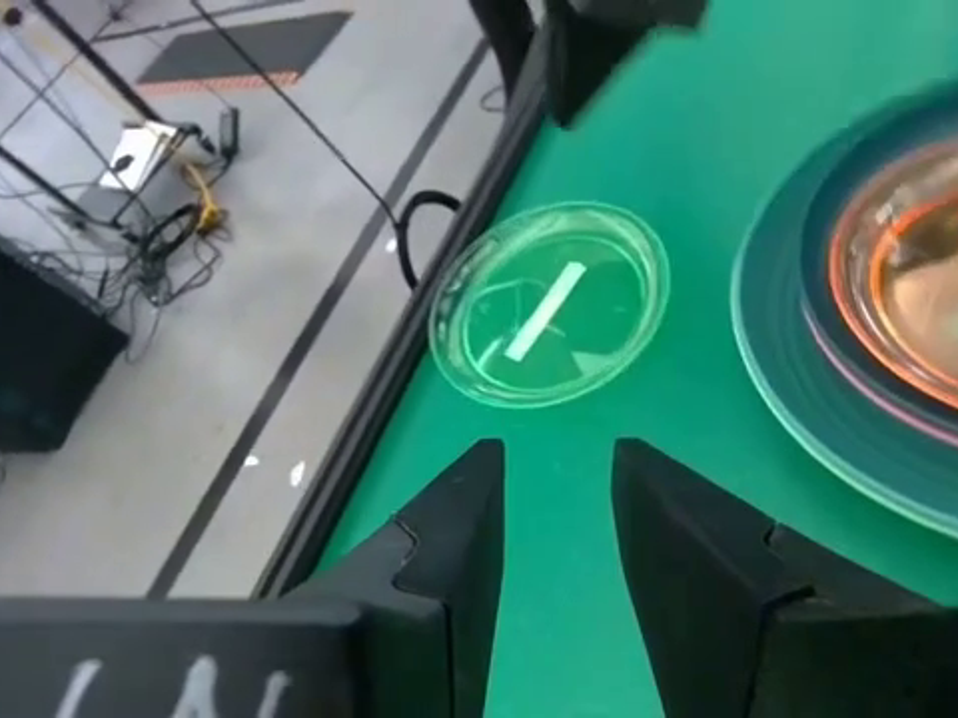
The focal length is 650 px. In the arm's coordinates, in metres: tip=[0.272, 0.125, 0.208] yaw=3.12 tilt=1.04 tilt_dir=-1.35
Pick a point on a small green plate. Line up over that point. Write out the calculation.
Small green plate: at (547, 308)
Spot straight below the gripper: (722, 697)
Gap right in the image ≈ -0.063 m
Gap up in the image ≈ 0.227 m
Image right, in the arm's axes = (cos(yaw), sin(yaw)) = (cos(3.12), sin(3.12)) = (-1.000, 0.022)
Image up, in the arm's axes = (-sin(yaw), cos(yaw)) = (-0.022, -1.000)
Move = gap right × image right + gap up × image up = -0.063 × (-1.000, 0.022) + 0.227 × (-0.022, -1.000) = (0.058, -0.228) m
New position = tip + move = (0.272, 0.125) + (0.058, -0.228) = (0.330, -0.103) m
Distance to move = √(0.058² + (-0.228)²) = 0.235 m
Already lined up (within 0.02 m)? 0.235 ≥ 0.02, so no
